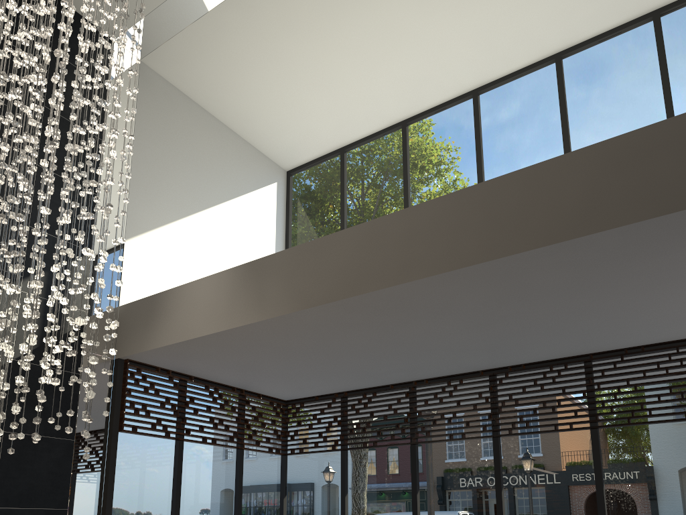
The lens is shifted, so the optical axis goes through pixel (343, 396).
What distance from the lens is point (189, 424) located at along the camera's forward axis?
5647mm

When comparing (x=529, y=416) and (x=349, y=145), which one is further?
(x=349, y=145)

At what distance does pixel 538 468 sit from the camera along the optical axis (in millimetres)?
5178

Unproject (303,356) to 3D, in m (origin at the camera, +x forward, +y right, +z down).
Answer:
(5.09, -0.35, -0.35)

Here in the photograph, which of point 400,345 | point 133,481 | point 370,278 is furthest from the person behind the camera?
point 133,481

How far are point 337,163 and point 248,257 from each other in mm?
1680

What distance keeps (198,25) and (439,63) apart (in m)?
2.38

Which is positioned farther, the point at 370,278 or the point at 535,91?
the point at 535,91

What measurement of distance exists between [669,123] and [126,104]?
16.0 feet

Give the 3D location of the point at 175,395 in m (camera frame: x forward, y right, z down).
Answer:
(5.59, -1.62, -0.01)

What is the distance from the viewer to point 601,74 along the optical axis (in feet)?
18.0

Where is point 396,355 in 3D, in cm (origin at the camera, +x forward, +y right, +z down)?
(508, 47, -36)

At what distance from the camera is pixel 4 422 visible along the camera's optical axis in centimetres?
432

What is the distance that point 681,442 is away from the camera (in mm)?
4582

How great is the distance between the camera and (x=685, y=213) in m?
2.75

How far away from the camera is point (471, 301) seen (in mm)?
3838

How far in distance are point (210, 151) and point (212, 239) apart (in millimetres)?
1038

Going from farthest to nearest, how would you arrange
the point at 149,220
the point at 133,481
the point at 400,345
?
the point at 149,220 → the point at 133,481 → the point at 400,345

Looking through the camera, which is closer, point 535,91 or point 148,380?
point 148,380

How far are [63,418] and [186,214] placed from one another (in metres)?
2.59

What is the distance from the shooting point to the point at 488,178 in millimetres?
5978

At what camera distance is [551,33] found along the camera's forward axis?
5538mm

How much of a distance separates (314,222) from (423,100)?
187cm
